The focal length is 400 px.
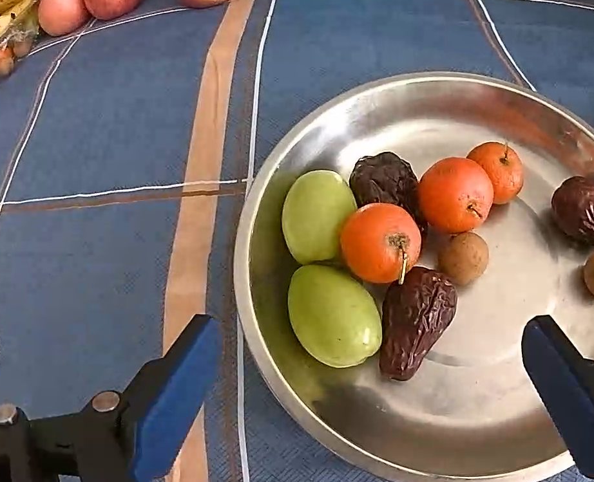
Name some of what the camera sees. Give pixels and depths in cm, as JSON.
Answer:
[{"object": "fruits", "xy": [379, 241], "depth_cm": 16.1}, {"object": "steel plate", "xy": [435, 437], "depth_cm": 15.6}]

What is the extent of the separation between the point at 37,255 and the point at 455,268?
0.891 feet

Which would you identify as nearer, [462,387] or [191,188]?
[462,387]

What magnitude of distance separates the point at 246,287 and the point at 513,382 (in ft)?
0.45

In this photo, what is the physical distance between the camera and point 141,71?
0.30 meters

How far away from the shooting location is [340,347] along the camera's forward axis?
0.526 feet

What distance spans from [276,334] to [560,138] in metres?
0.20

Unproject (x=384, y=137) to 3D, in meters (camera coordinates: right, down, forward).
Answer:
(0.051, -0.062, 0.227)

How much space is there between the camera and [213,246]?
0.22m

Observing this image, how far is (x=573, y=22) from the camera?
0.27m

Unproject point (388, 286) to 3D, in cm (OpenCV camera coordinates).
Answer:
(4.1, 2.1, 17.6)

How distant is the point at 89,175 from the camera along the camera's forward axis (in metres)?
0.26

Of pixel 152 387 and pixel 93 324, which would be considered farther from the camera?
pixel 93 324

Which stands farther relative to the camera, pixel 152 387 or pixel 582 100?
pixel 582 100

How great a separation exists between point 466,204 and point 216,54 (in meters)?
0.23

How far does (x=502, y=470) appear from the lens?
126 millimetres

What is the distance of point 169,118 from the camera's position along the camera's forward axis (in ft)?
0.88

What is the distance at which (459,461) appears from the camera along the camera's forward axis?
138mm
